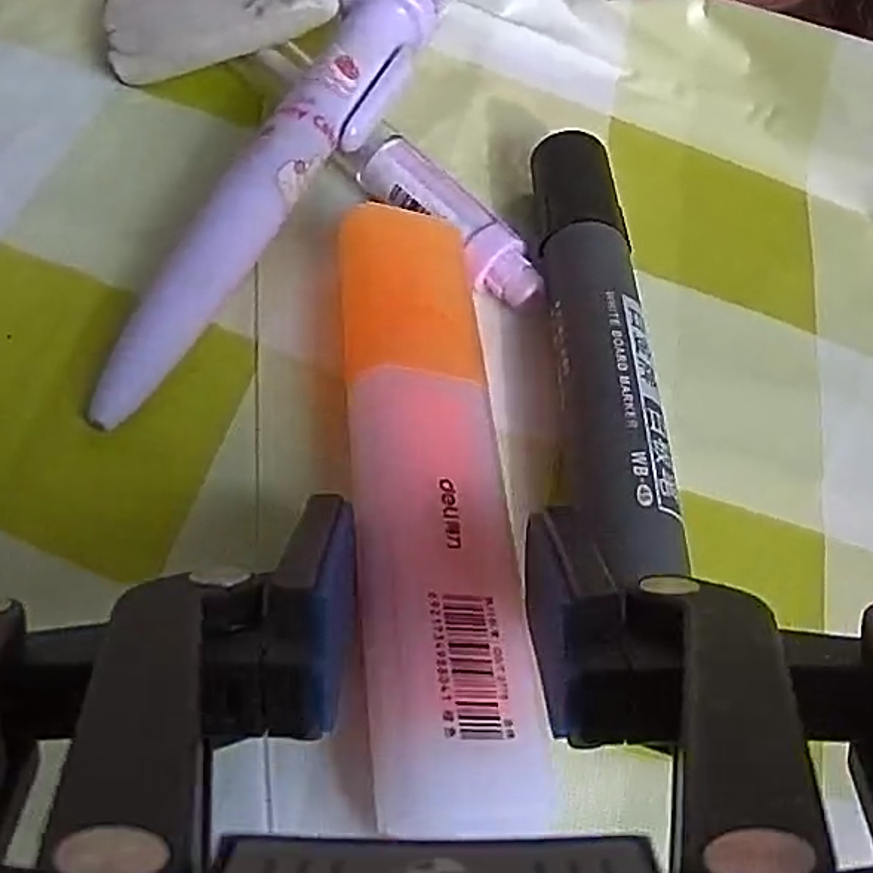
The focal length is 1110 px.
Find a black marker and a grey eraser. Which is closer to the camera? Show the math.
Black marker: at (605, 326), depth ≈ 19.5 cm
Grey eraser: at (218, 6), depth ≈ 22.7 cm
Compare the depths: 19.5 < 22.7
Closer to the camera: black marker
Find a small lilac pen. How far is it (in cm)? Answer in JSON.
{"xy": [439, 209], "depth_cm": 21.3}
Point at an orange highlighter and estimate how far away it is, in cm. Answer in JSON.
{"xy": [426, 417], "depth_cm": 17.1}
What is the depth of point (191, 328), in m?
0.179
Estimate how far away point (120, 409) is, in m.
0.170
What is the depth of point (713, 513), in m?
0.192
